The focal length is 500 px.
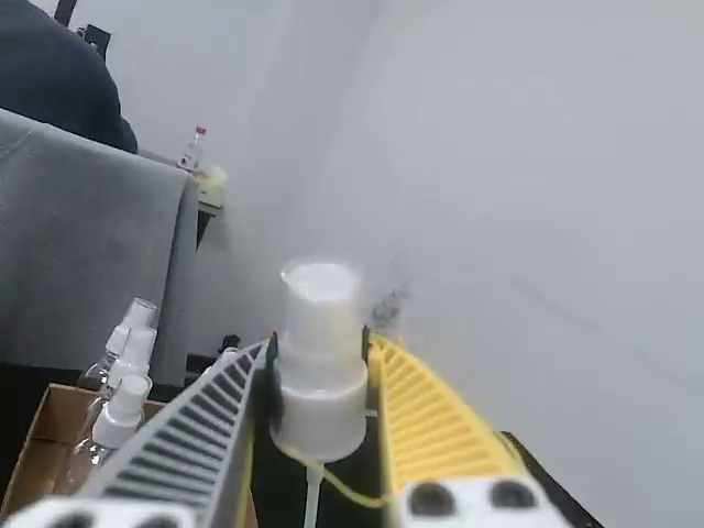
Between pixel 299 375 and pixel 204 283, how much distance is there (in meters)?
2.120

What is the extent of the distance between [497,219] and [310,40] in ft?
4.212

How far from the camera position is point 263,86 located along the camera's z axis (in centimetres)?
222.7

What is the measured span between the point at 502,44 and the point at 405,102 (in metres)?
0.330

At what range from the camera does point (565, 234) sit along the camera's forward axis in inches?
36.95

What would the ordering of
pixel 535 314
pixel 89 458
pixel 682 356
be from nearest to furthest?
pixel 89 458
pixel 682 356
pixel 535 314

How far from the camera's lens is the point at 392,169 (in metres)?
1.423

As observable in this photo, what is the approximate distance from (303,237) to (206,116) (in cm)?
85.2

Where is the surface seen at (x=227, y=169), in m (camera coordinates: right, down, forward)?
(-0.514, -0.402, 2.278)

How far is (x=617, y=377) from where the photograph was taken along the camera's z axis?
2.650ft

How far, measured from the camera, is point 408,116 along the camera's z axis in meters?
1.422

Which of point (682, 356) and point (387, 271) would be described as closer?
point (682, 356)

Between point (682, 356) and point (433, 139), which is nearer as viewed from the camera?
point (682, 356)

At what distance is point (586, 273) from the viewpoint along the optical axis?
2.920ft

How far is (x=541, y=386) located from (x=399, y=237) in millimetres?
545

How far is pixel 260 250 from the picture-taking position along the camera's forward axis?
1966 mm

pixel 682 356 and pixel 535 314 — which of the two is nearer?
pixel 682 356

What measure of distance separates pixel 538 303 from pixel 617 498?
34.2 cm

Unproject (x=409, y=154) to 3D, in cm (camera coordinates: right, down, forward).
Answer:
(19.3, -28.6, 137.8)

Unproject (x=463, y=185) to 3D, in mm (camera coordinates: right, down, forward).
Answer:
(292, -172, 1179)

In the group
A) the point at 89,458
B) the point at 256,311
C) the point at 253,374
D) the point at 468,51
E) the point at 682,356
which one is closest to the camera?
the point at 253,374

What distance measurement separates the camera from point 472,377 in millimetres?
1015

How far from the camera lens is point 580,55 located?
100.5 cm
